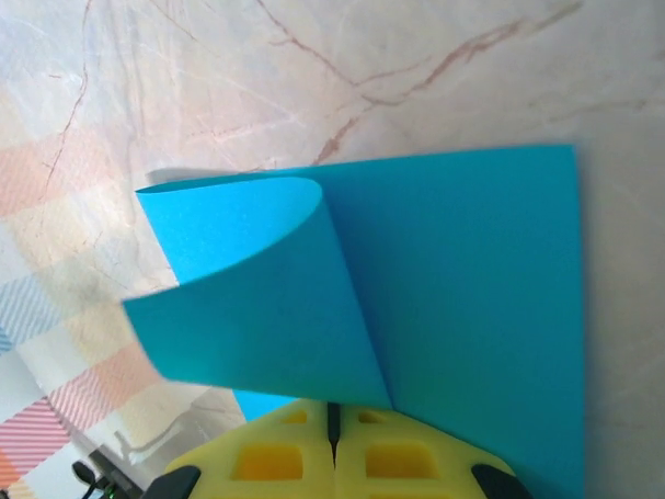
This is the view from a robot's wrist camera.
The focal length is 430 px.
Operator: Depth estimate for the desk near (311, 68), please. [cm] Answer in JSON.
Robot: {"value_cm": 5.9}
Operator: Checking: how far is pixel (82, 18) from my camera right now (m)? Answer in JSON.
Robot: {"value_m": 0.090}
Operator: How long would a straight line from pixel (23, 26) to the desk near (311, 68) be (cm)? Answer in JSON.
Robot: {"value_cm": 9.7}
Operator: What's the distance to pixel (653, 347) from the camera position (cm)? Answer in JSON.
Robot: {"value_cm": 4.7}
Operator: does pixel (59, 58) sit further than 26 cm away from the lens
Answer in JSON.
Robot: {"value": false}
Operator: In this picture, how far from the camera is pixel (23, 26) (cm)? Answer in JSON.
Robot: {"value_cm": 11.0}
